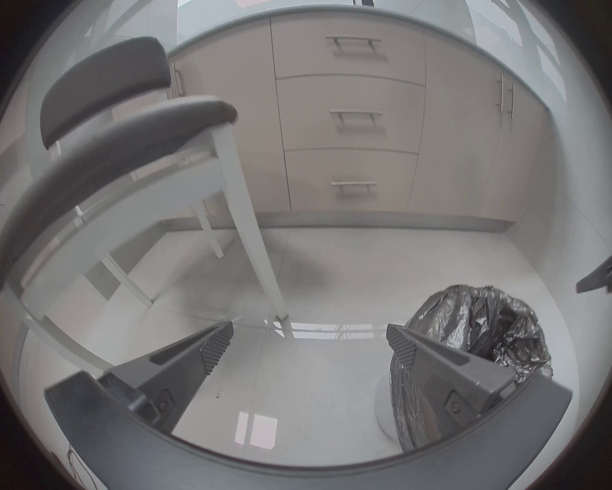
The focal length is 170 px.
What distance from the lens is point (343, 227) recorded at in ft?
2.386

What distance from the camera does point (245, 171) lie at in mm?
554

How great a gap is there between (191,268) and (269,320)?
0.411m

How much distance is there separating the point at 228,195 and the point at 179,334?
0.453 m

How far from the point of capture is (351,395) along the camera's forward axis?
10.41 inches

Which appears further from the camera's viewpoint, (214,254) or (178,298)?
(214,254)

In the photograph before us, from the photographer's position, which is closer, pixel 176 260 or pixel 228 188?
pixel 228 188

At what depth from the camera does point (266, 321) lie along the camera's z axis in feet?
1.353

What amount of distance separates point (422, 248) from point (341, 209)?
1.212ft

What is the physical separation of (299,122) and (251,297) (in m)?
0.554

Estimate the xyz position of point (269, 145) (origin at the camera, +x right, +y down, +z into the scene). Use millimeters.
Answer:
(-121, -331, 488)

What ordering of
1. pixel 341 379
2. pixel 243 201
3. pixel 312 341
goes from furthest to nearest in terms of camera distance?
pixel 312 341
pixel 341 379
pixel 243 201

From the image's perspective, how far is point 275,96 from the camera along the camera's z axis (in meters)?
0.382

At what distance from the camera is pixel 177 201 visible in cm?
14.6

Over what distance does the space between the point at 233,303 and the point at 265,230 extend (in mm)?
383

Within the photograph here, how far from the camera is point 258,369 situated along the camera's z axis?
316mm

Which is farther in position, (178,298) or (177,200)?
(178,298)

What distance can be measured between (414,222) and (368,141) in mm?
446

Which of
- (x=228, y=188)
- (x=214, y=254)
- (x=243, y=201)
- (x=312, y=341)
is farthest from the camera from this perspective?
(x=214, y=254)

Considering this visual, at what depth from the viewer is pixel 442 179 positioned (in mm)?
489

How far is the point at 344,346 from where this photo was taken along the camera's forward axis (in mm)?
350

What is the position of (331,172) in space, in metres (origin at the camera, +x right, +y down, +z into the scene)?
(0.085, -0.253, 0.537)

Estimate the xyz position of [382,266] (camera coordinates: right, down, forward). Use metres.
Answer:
(0.261, 0.070, 0.535)
